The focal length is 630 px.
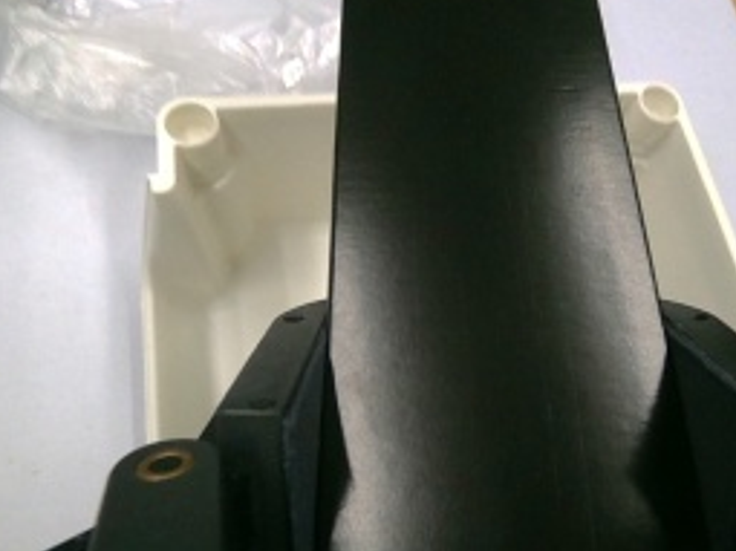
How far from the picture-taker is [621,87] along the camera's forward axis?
237 mm

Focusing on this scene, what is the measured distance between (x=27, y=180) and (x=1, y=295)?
5.3 centimetres

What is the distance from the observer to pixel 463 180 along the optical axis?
8.5cm

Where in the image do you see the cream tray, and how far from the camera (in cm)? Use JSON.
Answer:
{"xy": [177, 289], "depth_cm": 25.3}

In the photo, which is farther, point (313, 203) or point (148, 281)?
point (313, 203)

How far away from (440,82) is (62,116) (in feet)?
0.707

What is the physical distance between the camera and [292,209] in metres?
0.273

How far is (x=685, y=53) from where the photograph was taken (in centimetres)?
36.0

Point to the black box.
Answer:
(483,246)

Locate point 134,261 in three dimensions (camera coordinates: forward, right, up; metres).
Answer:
(0.278, -0.098, 0.006)

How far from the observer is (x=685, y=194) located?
0.759 feet

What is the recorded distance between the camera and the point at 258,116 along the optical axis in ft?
0.729

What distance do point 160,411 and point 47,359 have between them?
62 mm

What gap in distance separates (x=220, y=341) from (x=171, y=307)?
2.5 centimetres

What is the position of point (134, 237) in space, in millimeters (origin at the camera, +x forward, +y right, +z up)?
(282, -99, 16)

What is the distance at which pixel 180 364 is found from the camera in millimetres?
248

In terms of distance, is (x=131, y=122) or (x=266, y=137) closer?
(x=266, y=137)

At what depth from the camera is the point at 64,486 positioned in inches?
9.49

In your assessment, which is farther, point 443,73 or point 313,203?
point 313,203
